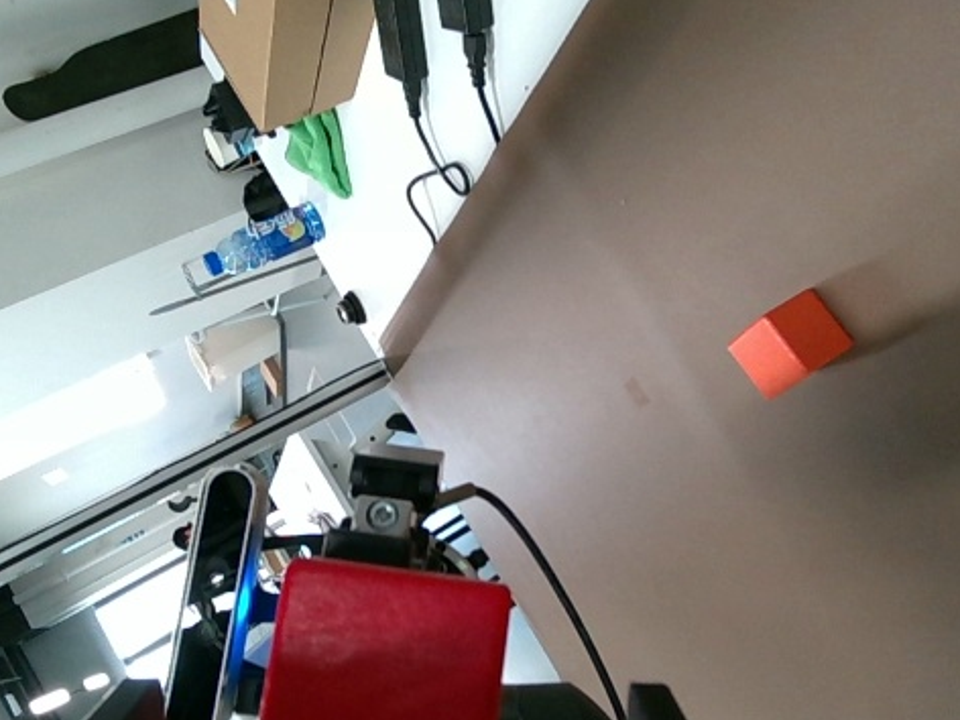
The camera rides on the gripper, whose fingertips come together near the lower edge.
Measured along the approach axis, the fingertips are short of the red block seen at (798, 338) by 0.365 meters.
In the wrist camera view, aligning the jaws with the red block seen at (798, 338) takes a move of 0.241 meters to the right and 0.068 meters up.
